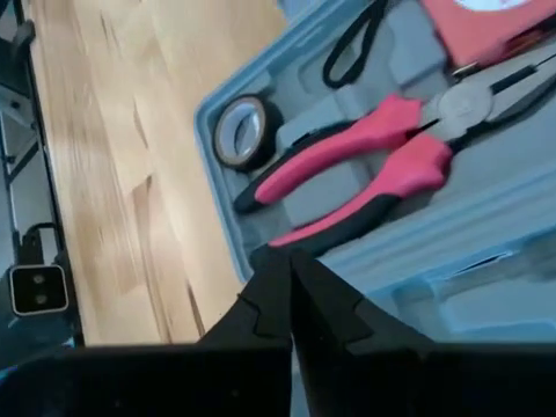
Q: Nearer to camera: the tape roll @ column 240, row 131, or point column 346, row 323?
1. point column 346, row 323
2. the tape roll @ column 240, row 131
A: 1. point column 346, row 323
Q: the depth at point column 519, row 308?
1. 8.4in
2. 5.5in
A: 2. 5.5in
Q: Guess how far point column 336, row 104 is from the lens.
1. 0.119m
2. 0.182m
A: 2. 0.182m
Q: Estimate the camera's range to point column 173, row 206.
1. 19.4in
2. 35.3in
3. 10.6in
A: 3. 10.6in
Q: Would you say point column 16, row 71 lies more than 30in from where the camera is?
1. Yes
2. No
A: 2. No
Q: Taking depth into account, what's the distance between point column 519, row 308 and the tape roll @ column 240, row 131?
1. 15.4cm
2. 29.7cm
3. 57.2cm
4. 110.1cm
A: 1. 15.4cm
